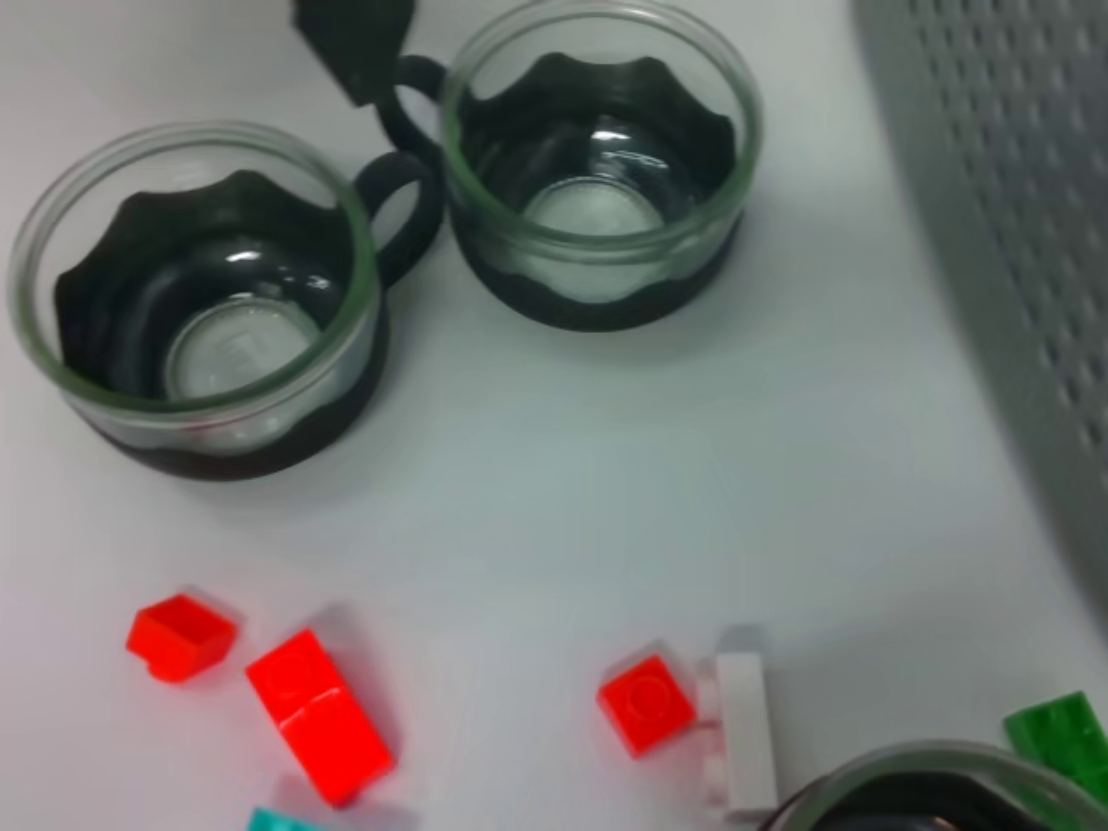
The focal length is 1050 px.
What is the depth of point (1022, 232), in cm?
23.7
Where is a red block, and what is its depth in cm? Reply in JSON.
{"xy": [309, 702], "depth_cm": 22.6}
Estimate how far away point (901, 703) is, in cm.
23.7
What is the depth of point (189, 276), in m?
0.267
